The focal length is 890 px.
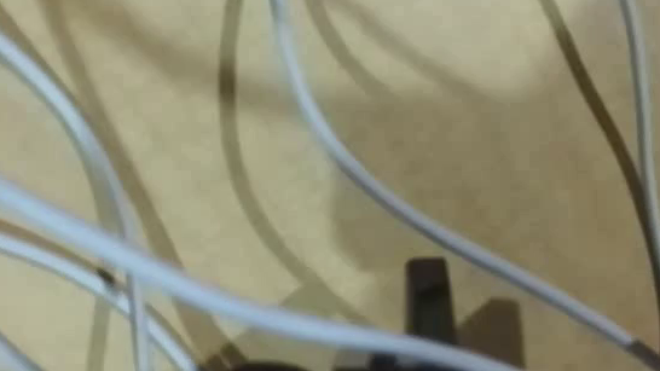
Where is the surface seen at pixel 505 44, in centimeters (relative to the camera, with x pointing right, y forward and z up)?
(3.9, 19.4, 3.1)

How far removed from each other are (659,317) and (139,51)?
13.7 centimetres

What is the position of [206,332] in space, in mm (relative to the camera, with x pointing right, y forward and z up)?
(-26, 190, -31)

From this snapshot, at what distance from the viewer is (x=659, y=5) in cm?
20.0

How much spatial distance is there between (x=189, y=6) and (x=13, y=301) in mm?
67

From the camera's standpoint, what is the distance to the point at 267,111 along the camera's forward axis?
0.608 ft

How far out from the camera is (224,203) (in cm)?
18.6

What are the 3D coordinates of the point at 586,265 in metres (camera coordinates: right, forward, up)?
(0.062, 0.207, -0.019)

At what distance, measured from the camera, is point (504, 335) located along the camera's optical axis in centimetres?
20.5

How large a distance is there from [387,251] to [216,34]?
0.058 metres

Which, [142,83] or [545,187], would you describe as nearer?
[142,83]

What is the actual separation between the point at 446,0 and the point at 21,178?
0.304ft

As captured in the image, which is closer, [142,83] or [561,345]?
[142,83]

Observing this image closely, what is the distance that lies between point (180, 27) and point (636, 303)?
12.5 cm

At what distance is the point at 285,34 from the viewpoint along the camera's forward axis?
0.183 m

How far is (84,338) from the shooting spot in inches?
7.28

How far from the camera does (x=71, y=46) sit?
17.6cm

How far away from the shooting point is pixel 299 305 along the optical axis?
0.633ft

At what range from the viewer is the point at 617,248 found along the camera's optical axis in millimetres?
208
